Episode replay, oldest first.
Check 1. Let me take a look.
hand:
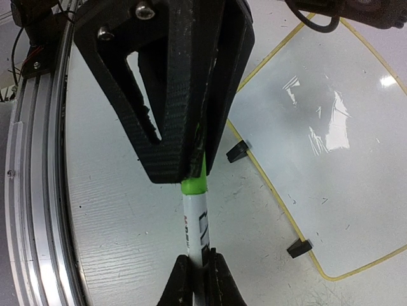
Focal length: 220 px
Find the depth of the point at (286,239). About 276 millimeters.
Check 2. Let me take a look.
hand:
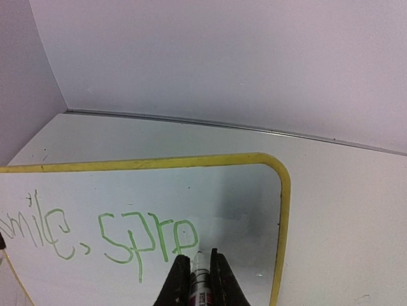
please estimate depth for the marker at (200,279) About 76 millimeters.
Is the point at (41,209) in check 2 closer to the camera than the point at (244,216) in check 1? Yes.
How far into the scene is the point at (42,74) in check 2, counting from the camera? About 553 millimeters.
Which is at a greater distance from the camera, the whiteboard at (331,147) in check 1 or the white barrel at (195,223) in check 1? The whiteboard.
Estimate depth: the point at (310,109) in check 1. About 231 millimeters.
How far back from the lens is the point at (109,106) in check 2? About 614 millimeters.
